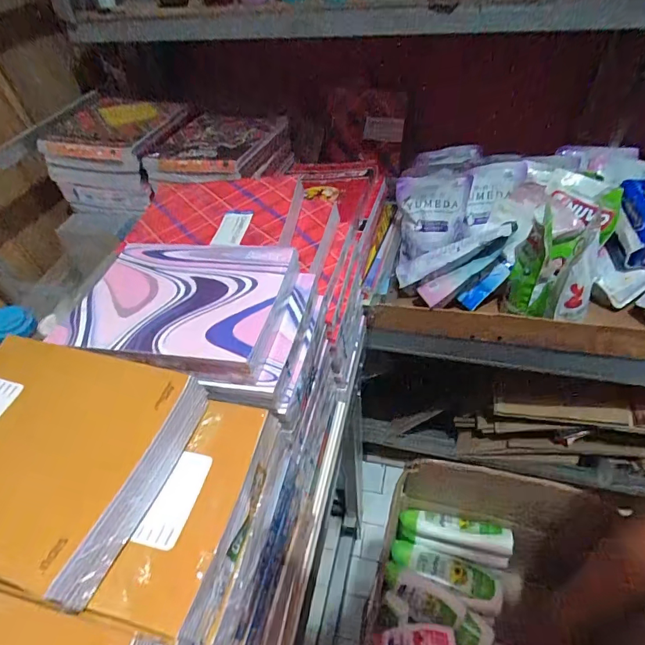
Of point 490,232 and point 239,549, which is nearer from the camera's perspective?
point 239,549

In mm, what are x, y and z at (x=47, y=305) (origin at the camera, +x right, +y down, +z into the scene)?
(-455, -28, 696)

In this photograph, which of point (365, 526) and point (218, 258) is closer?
point (218, 258)

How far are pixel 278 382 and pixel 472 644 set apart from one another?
1.812ft

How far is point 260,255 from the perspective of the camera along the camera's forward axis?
0.45m

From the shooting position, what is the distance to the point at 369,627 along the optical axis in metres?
0.63

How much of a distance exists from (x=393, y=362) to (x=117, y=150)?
626 millimetres

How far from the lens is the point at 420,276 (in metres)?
0.76

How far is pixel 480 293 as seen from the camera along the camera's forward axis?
0.75 metres

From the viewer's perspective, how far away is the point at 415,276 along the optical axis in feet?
2.52

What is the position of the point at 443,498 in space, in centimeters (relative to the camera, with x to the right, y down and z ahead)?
(19.7, 28.8, 68.8)

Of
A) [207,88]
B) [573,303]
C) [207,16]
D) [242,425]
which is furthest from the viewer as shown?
[207,88]

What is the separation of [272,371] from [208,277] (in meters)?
0.13

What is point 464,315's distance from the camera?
0.73 meters

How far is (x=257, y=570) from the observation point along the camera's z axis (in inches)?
13.85

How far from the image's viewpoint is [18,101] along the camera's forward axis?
77.5 cm

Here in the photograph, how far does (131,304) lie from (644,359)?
2.570 ft

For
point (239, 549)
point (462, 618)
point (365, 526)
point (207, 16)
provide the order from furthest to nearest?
point (365, 526)
point (207, 16)
point (462, 618)
point (239, 549)

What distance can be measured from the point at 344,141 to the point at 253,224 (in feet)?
1.86

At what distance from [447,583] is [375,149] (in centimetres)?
91.5

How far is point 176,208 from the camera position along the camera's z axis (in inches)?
22.67

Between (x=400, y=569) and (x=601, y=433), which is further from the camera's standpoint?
(x=601, y=433)

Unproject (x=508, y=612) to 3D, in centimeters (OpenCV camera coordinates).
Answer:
(30.8, 48.1, 69.9)
